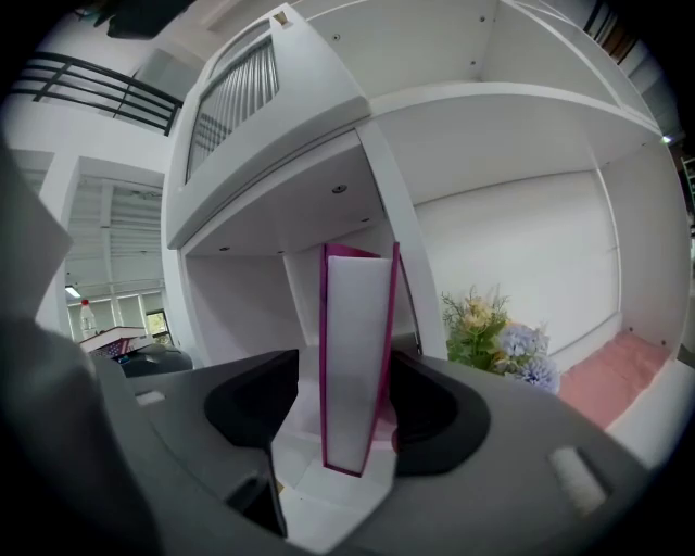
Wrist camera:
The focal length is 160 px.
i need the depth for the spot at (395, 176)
9.0 centimeters.

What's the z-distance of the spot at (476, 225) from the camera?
26.4 centimeters.

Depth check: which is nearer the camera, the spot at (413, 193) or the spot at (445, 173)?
The spot at (445, 173).

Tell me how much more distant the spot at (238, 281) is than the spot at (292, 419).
10.0 centimeters.

